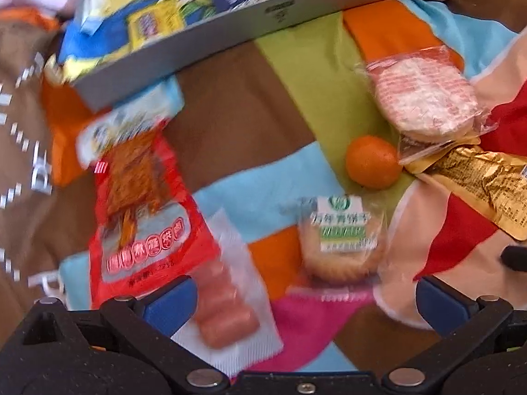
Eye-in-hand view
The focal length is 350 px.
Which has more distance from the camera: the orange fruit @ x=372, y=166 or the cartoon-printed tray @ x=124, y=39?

The cartoon-printed tray.

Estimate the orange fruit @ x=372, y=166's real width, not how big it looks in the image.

Approximately 36mm.

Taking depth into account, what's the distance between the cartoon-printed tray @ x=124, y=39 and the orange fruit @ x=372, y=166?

~260mm

